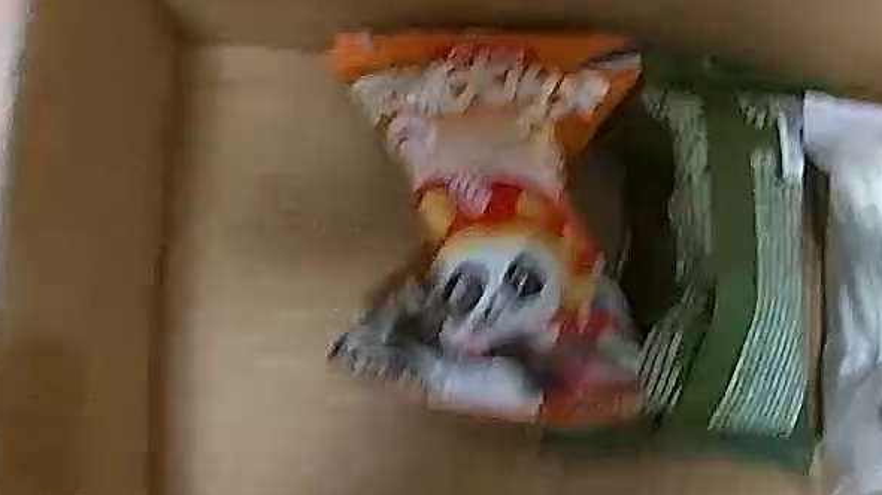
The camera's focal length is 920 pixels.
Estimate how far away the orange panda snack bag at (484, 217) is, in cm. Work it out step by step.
True size ≈ 10.0 cm
Edge pixels: (484, 31), (486, 414)
Apparent size = √((486 − 484)² + (414 − 31)²) = 383 px
Depth = focal length × true size ÷ apparent size = 920 × 10.0 ÷ 383 = 24.0 cm
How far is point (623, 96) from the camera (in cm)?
24.6
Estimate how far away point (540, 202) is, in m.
0.23
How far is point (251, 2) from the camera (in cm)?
23.5
